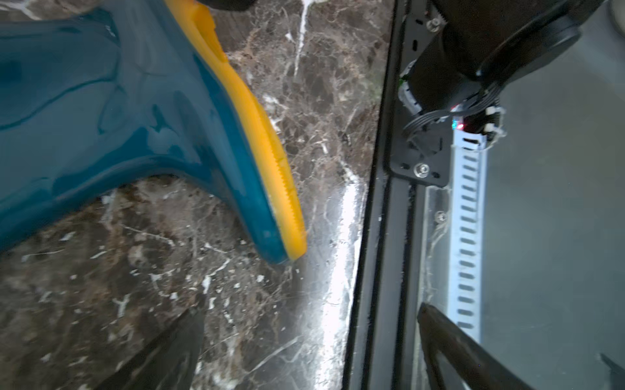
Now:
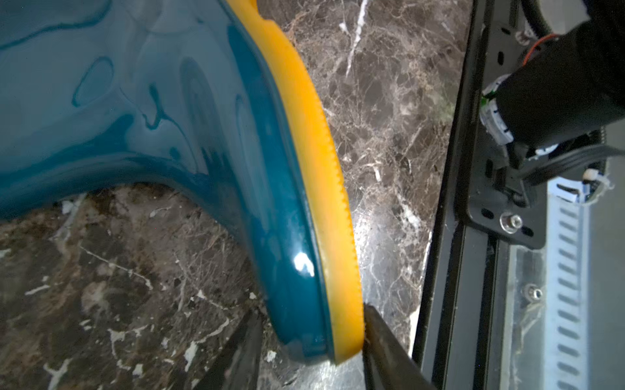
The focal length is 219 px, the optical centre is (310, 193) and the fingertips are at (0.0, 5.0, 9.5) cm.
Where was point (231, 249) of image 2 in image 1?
[224, 213]
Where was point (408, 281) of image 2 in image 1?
[351, 220]
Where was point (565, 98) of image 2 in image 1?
[442, 77]
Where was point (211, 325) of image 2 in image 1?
[217, 263]
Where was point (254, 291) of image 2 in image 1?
[244, 239]
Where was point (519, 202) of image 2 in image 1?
[428, 155]
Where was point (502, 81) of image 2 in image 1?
[412, 65]
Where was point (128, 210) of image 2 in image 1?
[148, 196]
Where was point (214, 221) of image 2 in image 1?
[209, 196]
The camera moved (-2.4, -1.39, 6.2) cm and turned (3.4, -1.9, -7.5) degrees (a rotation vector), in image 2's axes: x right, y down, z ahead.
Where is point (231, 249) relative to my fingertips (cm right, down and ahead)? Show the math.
Match in image 1: (224, 213)
Lens distortion: small
Without the rotation = (224, 213) rotated by (-3.4, 1.9, 7.5) degrees = (229, 215)
Parallax in y = 215 - 249 = -34 px
Pixels from centre = 215 - 193 = 22 px
Depth = (focal length · move down - pixels from centre · move ahead) / parallax = (219 · (-1.39) - 22 · 6.2) / (-34) = (-304.41 - 136.4) / (-34) = -440.81 / (-34) = 13.0 cm
Right of the camera ≈ -4.6 cm
Down from the camera ≈ 3.0 cm
From the fingertips = (right, down, depth) - fingertips = (-4.6, 3.0, 13.0) - (0.0, 5.0, 9.5) = (-4.6, -2.0, 3.5) cm
Would the fingertips close on that exact spot? no
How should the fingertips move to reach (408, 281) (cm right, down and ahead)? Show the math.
Match in image 1: (351, 220)
Lens distortion: small
Without the rotation = (351, 220) rotated by (-3.4, 1.9, 7.5) degrees = (354, 239)
Parallax in x = 354 - 408 = -54 px
Pixels from centre = 354 - 310 = 44 px
Depth = (focal length · move right - pixels from centre · move ahead) / parallax = (219 · (-2.4) - 44 · 6.2) / (-54) = (-525.6 - 272.8) / (-54) = -798.4 / (-54) = 14.8 cm
Right of the camera ≈ 6.6 cm
Down from the camera ≈ 5.5 cm
From the fingertips = (right, down, depth) - fingertips = (6.6, 5.5, 14.8) - (0.0, 5.0, 9.5) = (6.6, 0.5, 5.3) cm
Would the fingertips close on that exact spot? no
